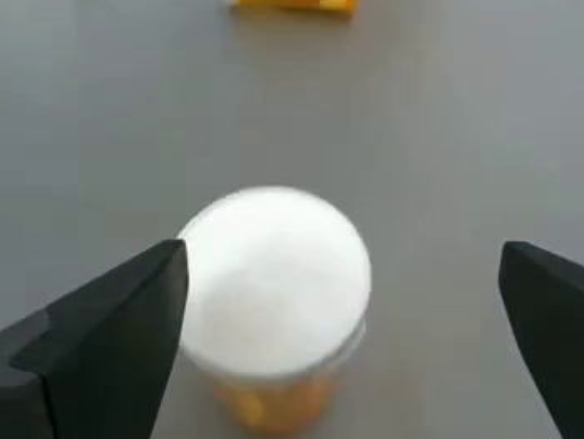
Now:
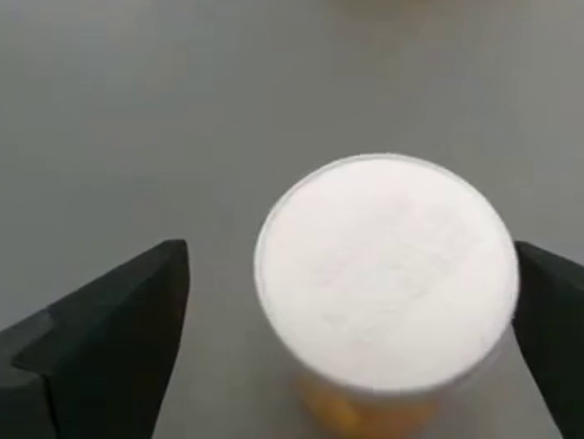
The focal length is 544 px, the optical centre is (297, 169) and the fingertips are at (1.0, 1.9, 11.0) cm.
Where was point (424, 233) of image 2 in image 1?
[294, 253]
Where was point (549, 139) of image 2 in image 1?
[435, 166]
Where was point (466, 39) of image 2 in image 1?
[364, 79]
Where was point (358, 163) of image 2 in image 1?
[257, 194]
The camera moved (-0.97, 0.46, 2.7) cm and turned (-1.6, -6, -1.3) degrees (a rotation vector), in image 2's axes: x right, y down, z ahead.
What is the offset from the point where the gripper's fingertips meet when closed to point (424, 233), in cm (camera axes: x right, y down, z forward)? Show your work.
Same point in image 1: (294, 253)
Lens distortion: small
With the camera's turn undone = (294, 253) rotated by (1.6, 6, 1.3) degrees = (349, 238)
Shift in x = 349 − 424 = -75 px
Pixels from centre = 349 − 297 = 52 px
Depth = (focal length × move right − pixels from centre × move ahead) / shift = (544 × (-0.97) − 52 × 2.7) / (-75) = (-527.68 − 140.4) / (-75) = -668.08 / (-75) = 8.9 cm
Right of the camera = (x − centre x) × depth / focal length = (424 − 297) × 8.9 / 544 = 2.1 cm
Down from the camera = (y − centre y) × depth / focal length = (233 − 169) × 8.9 / 544 = 1.0 cm
Offset = (right, down, depth) − fingertips = (2.1, 1.0, 8.9) − (1.0, 1.9, 11.0) = (1.1, -0.9, -2.1) cm
Would the fingertips close on that exact spot? maybe
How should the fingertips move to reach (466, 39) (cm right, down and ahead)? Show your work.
Same point in image 1: (364, 79)
Lens distortion: small
With the camera's turn undone = (364, 79) rotated by (1.6, 6, 1.3) degrees = (426, 64)
Shift in x = 426 − 466 = -40 px
Pixels from centre = 426 − 297 = 129 px
Depth = (focal length × move right − pixels from centre × move ahead) / shift = (544 × (-0.97) − 129 × 2.7) / (-40) = (-527.68 − 348.3) / (-40) = -875.98 / (-40) = 21.9 cm
Right of the camera = (x − centre x) × depth / focal length = (466 − 297) × 21.9 / 544 = 6.8 cm
Down from the camera = (y − centre y) × depth / focal length = (39 − 169) × 21.9 / 544 = -5.2 cm
Offset = (right, down, depth) − fingertips = (6.8, -5.2, 21.9) − (1.0, 1.9, 11.0) = (5.8, -7.1, 10.9) cm
Would the fingertips close on that exact spot? no
